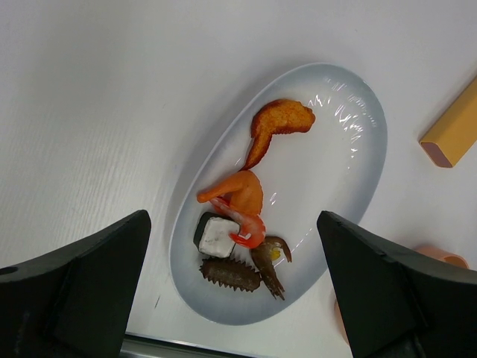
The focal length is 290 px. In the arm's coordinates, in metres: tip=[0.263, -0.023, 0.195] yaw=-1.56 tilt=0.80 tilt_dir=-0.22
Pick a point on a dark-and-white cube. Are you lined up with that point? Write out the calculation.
Dark-and-white cube: at (215, 233)
Going straight down, the gripper lands at: (200, 185)
Gap right in the picture ≈ 0.013 m
Gap up in the picture ≈ -0.049 m
Picture right, in the arm's axes = (cos(yaw), sin(yaw)) = (cos(-1.56), sin(-1.56)) = (0.011, -1.000)
Picture up, in the arm's axes = (-sin(yaw), cos(yaw)) = (1.000, 0.011)
Move = gap right × picture right + gap up × picture up = 0.013 × (0.011, -1.000) + (-0.049) × (1.000, 0.011) = (-0.049, -0.014) m
Goal = tip + move = (0.263, -0.023) + (-0.049, -0.014) = (0.214, -0.037) m
Distance to move = √((-0.049)² + (-0.014)²) = 0.051 m
Lined up (within 0.02 m)? 0.051 ≥ 0.02, so no
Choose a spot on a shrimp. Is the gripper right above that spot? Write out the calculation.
Shrimp: at (250, 227)
Going straight down, the gripper lands at: (200, 185)
Gap right in the picture ≈ 0.054 m
Gap up in the picture ≈ -0.047 m
Picture right, in the arm's axes = (cos(yaw), sin(yaw)) = (cos(-1.56), sin(-1.56)) = (0.011, -1.000)
Picture up, in the arm's axes = (-sin(yaw), cos(yaw)) = (1.000, 0.011)
Move = gap right × picture right + gap up × picture up = 0.054 × (0.011, -1.000) + (-0.047) × (1.000, 0.011) = (-0.046, -0.055) m
Goal = tip + move = (0.263, -0.023) + (-0.046, -0.055) = (0.217, -0.078) m
Distance to move = √((-0.046)² + (-0.055)²) = 0.072 m
Lined up (within 0.02 m)? 0.072 ≥ 0.02, so no
